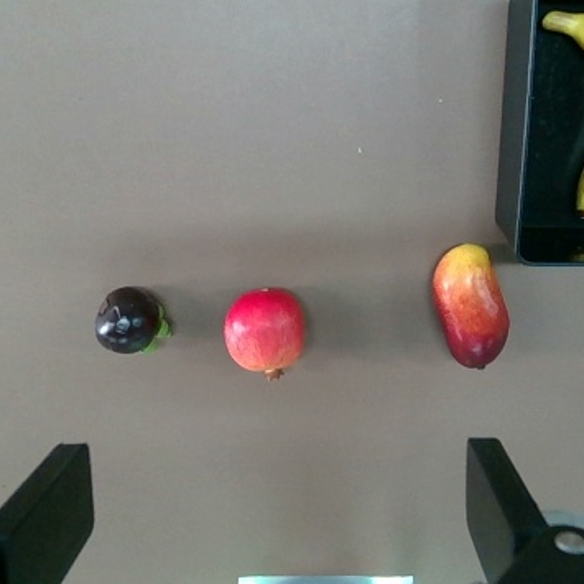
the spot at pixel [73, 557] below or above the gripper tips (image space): below
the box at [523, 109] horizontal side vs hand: right
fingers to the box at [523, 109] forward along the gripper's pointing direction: 37 centimeters
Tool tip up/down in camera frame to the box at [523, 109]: up
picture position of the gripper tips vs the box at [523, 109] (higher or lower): lower
